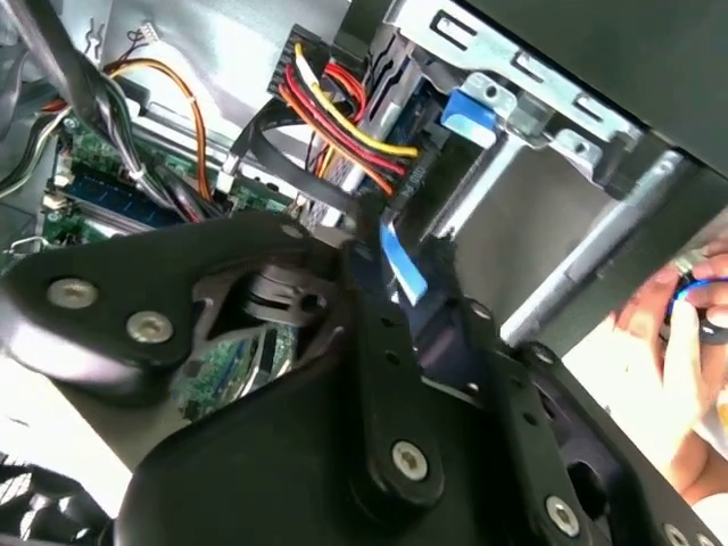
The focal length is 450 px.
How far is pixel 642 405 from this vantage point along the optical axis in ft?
1.31

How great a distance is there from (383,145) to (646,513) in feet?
0.37

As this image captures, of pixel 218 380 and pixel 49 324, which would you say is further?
pixel 218 380

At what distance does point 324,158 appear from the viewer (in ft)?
0.76

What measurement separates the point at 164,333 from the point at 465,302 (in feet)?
0.26

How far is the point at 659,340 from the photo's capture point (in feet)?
1.16

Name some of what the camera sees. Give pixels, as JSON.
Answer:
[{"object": "flat blue wire", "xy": [400, 264]}]

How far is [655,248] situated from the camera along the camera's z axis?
0.15 metres

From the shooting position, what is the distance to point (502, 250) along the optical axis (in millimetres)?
234

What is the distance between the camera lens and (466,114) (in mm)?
134

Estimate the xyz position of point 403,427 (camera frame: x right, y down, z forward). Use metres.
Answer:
(0.006, 0.024, 0.068)

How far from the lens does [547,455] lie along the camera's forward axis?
2.94 inches

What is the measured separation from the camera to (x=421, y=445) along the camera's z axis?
67mm

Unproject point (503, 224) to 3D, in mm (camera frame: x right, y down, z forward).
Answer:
(76, -25, 244)

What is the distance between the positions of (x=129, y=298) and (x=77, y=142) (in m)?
0.27

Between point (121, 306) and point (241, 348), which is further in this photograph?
point (241, 348)

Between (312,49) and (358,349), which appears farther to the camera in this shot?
(312,49)

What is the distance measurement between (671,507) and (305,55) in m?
0.15
